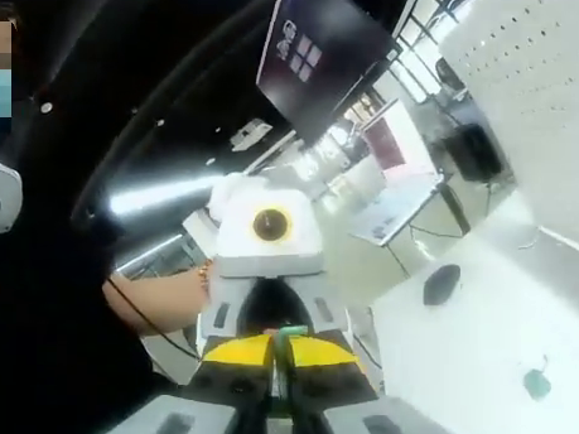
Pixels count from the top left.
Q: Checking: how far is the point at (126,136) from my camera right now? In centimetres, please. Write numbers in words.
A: two hundred sixty-five centimetres
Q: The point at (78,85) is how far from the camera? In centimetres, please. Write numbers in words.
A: one hundred fifty-two centimetres
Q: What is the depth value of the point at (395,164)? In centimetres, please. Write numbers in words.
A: eighty-one centimetres
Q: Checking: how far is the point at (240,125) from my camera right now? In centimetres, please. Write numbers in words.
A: four hundred eighty-nine centimetres
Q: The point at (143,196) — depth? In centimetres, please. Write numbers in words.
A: four hundred three centimetres
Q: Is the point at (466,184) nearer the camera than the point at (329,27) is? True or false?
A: false
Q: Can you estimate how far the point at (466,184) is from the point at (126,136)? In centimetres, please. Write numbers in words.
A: three hundred ninety-three centimetres
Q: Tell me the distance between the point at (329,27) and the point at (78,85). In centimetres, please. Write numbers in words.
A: two hundred twenty-two centimetres
